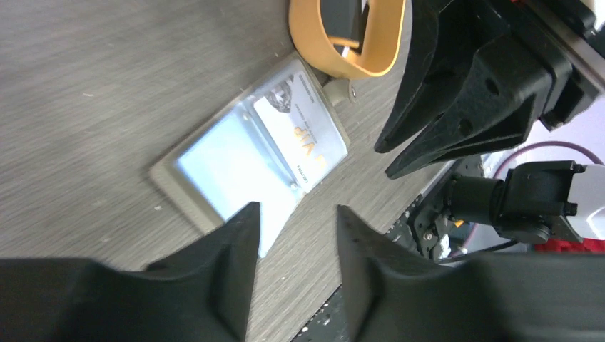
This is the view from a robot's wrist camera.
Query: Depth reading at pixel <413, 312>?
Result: 2.0 in.
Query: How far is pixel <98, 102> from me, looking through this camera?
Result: 7.0 in.
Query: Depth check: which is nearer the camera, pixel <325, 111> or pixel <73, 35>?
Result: Pixel <73, 35>.
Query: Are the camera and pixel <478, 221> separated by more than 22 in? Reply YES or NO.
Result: NO.
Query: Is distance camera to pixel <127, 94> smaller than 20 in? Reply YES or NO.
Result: YES.
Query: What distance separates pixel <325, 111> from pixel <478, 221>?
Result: 10.5 in.
